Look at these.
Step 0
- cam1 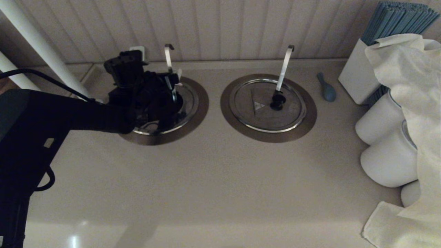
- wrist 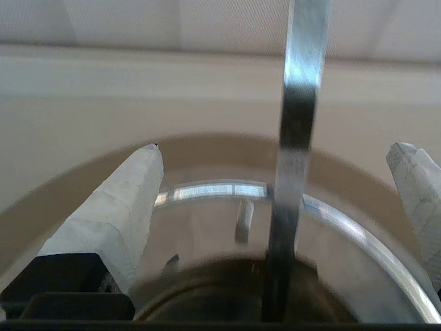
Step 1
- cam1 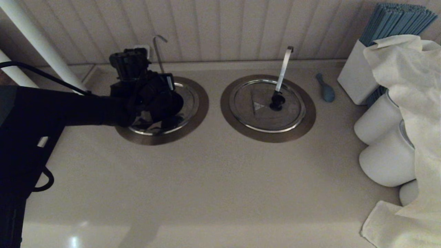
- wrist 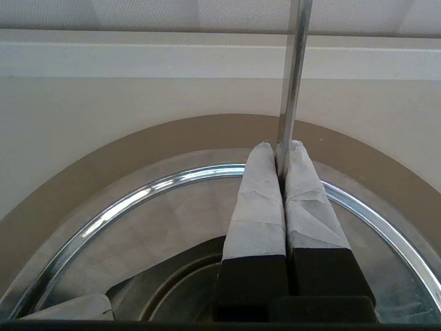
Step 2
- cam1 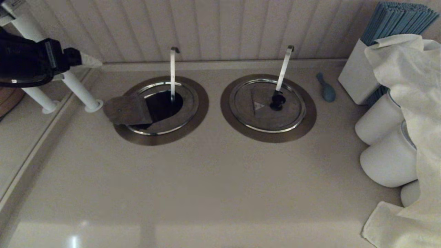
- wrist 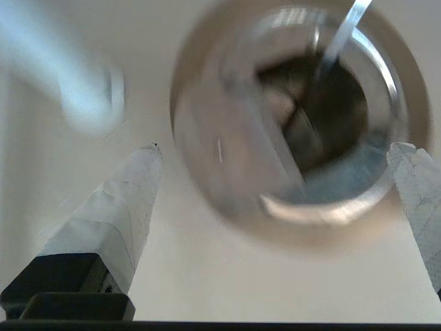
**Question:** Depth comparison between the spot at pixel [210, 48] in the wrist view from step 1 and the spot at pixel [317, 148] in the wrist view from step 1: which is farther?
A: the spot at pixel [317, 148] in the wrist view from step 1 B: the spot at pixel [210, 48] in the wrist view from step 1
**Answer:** B

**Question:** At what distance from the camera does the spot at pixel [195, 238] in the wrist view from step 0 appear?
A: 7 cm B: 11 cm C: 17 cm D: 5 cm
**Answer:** C

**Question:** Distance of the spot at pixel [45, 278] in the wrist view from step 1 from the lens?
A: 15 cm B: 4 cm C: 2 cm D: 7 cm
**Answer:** A

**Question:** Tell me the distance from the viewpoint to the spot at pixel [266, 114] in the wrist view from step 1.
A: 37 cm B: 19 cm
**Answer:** B

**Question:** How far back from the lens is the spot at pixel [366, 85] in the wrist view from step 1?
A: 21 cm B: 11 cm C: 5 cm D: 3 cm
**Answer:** A

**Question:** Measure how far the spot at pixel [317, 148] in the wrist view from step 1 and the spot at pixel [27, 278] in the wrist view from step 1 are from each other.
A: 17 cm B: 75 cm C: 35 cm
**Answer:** A

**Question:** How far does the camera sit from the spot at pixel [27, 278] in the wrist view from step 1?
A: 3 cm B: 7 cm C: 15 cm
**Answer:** C

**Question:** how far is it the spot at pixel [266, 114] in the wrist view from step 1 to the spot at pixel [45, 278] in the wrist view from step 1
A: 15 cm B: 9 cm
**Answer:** A

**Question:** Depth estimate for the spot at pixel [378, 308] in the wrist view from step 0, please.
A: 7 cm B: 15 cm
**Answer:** B

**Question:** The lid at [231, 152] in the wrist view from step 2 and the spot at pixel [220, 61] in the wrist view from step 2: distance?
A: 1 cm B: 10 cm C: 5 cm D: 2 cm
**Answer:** B

